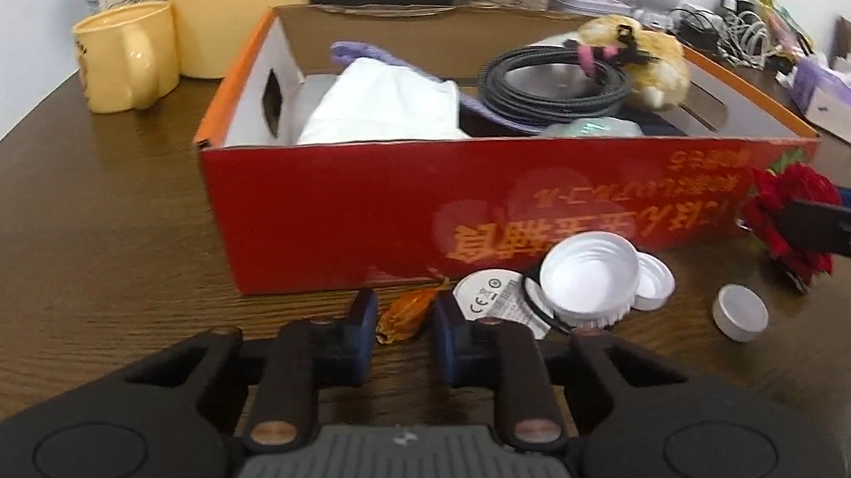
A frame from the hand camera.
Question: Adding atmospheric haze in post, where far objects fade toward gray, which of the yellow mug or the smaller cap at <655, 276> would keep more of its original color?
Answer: the smaller cap

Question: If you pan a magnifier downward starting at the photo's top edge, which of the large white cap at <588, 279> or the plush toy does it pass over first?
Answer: the plush toy

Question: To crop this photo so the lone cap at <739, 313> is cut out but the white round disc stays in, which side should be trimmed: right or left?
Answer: right

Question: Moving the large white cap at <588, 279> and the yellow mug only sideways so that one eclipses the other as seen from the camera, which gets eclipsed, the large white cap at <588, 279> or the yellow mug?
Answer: the yellow mug

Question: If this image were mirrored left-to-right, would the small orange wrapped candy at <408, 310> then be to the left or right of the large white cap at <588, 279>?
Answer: right

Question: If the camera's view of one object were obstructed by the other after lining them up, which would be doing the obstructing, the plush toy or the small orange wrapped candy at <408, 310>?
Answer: the small orange wrapped candy

